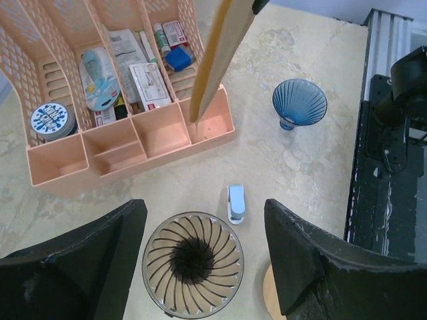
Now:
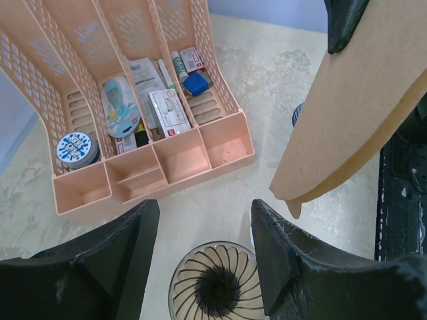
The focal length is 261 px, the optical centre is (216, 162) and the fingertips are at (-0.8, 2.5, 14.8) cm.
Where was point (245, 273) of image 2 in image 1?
[219, 243]
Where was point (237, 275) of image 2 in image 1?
[211, 245]
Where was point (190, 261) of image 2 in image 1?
[165, 230]
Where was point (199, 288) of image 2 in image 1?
[174, 257]
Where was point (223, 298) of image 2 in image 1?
[198, 268]
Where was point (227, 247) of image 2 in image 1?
[201, 217]
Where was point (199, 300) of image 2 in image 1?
[173, 268]
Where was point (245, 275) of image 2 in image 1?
[218, 245]
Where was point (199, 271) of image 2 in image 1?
[175, 241]
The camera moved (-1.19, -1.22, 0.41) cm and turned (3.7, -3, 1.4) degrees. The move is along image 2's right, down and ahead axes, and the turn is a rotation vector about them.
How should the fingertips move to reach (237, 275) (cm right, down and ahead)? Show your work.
In image 1: (211, 245)
Lens distortion: small
Without the rotation = (211, 245) rotated by (-3.7, 3, -1.4) degrees = (227, 264)
Parallax in y = 264 - 275 = -11 px
Pixels from centre = 264 - 162 = 102 px
Depth = (focal length * move down - pixels from centre * move ahead) / parallax = (261 * (-1.22) - 102 * 0.41) / (-11) = (-318.42 - 41.82) / (-11) = -360.24 / (-11) = 32.7 cm
Right of the camera: about 2.6 cm
Down from the camera: about 14.4 cm
From the fingertips = (right, down, depth) - fingertips = (2.6, 14.4, 32.7) - (-0.8, 2.5, 14.8) = (3.4, 11.9, 17.9) cm
Between the fingers? no
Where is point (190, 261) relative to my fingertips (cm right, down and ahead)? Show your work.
In image 1: (165, 230)
Lens distortion: small
Without the rotation = (165, 230) rotated by (-3.7, 3, -1.4) degrees = (180, 249)
Parallax in y = 249 - 261 = -12 px
Pixels from centre = 249 - 162 = 87 px
Depth = (focal length * move down - pixels from centre * move ahead) / parallax = (261 * (-1.22) - 87 * 0.41) / (-12) = (-318.42 - 35.67) / (-12) = -354.09 / (-12) = 29.5 cm
Right of the camera = (x - centre x) * depth / focal length = (190 - 216) * 29.5 / 261 = -2.9 cm
Down from the camera = (y - centre y) * depth / focal length = (261 - 162) * 29.5 / 261 = 11.2 cm
From the fingertips = (right, down, depth) - fingertips = (-2.9, 11.2, 29.5) - (-0.8, 2.5, 14.8) = (-2.1, 8.7, 14.7) cm
Between the fingers? no
